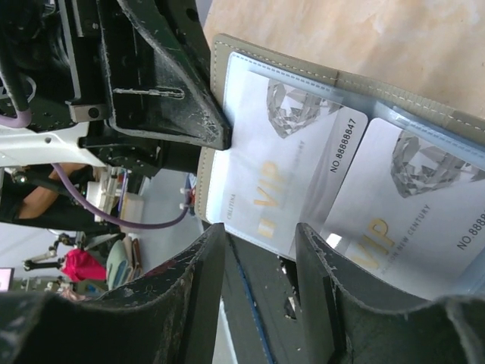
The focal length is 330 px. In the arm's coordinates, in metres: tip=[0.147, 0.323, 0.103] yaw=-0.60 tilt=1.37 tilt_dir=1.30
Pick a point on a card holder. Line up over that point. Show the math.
Card holder: at (433, 114)
Spot straight below the gripper: (391, 244)
Offset right in the picture ≈ 0.072 m
Offset up in the picture ≈ 0.033 m
Picture right, in the arm's axes = (cos(yaw), sin(yaw)) = (cos(-0.60), sin(-0.60)) = (0.825, -0.565)
Picture up, in the arm's axes = (-sin(yaw), cos(yaw)) = (0.565, 0.825)
Move = offset right × picture right + offset up × picture up = 0.072 × (0.825, -0.565) + 0.033 × (0.565, 0.825) = (0.078, -0.013) m
Goal = tip + move = (0.147, 0.323) + (0.078, -0.013) = (0.225, 0.310) m
Distance to move = √(0.078² + (-0.013)²) = 0.079 m
Lined up before moving (within 0.02 m)? 0.079 ≥ 0.02, so no
